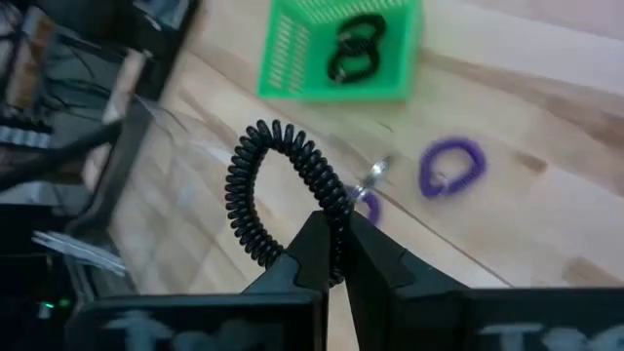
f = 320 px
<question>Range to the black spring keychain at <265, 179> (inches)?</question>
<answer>Approximately 14.9 in.</answer>
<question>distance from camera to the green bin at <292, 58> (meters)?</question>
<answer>It's about 0.343 m away.</answer>
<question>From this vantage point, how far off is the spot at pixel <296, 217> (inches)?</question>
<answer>Roughly 13.5 in.</answer>
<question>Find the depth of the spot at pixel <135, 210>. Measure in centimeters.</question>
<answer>Around 55.5 cm.</answer>
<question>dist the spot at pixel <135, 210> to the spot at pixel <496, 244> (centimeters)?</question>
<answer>~55.0 cm</answer>
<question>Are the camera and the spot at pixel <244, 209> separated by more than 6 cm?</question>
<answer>yes</answer>
